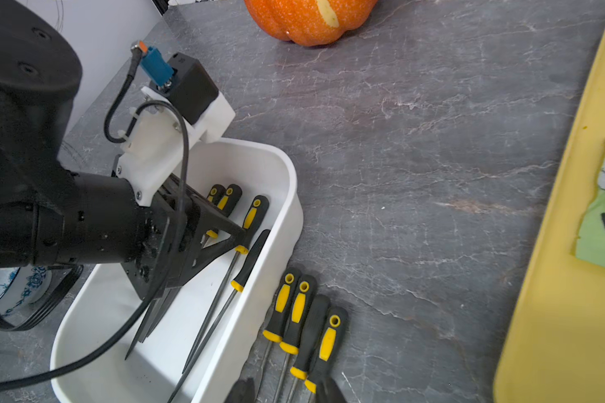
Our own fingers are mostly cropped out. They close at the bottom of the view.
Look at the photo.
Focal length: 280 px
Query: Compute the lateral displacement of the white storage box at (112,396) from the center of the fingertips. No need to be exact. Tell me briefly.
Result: 0.15 meters left, more or less.
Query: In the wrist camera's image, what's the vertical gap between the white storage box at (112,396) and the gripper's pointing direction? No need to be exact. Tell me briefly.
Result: Roughly 0.14 meters down.
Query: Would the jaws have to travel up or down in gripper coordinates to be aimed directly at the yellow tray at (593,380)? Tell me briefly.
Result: Move down.
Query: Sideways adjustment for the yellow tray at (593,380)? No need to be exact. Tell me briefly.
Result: 0.18 meters right, approximately.
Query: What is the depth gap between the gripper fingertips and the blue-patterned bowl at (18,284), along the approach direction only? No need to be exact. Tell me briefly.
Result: Approx. 0.20 meters.
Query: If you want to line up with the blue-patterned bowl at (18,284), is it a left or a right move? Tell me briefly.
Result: Left.
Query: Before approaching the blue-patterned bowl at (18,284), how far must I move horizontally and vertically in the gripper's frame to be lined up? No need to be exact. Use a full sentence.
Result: It's 0.31 meters left and 0.11 meters down in the gripper's frame.
